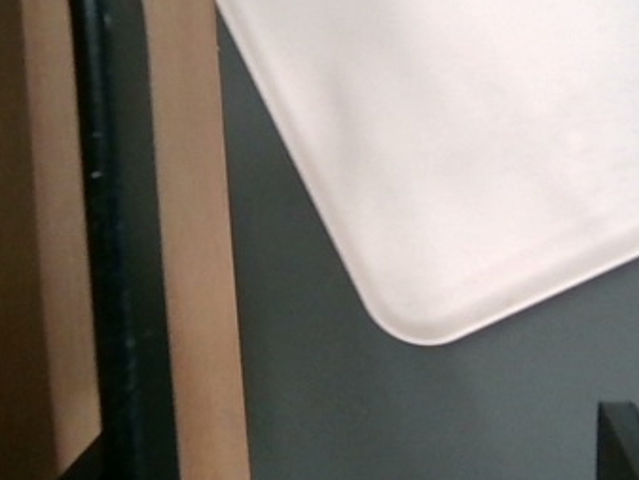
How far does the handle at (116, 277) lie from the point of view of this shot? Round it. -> 12 cm
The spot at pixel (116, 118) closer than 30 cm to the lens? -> Yes
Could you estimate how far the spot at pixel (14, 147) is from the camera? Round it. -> 14 cm
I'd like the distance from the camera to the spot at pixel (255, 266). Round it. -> 43 cm
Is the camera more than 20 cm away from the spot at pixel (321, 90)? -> Yes
